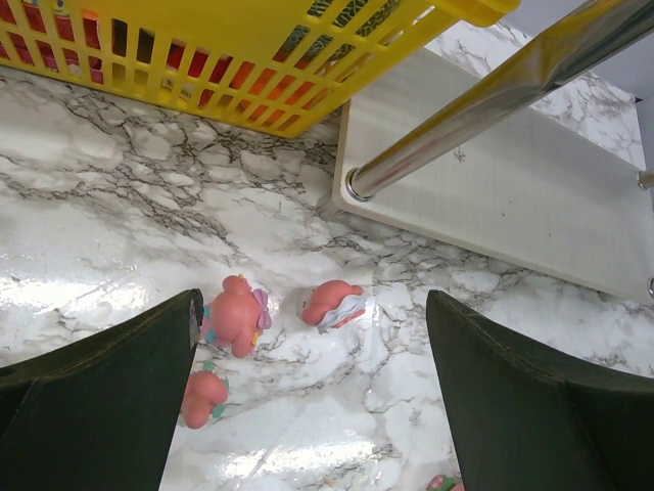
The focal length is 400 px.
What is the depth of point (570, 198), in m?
0.48
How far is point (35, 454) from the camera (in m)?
0.07
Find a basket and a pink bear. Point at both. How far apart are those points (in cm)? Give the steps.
Basket: pixel (264, 65), depth ≈ 26.7 cm
Pink bear: pixel (237, 316), depth ≈ 28.3 cm
Difference in the image plane ≈ 17.1 cm
Depth difference = 28.3 - 26.7 = 1.6 cm
Straight-line distance = √(difference in the image plane² + depth difference²) = √(17.1² + 1.6²) = 17.2 cm
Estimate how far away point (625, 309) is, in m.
0.61
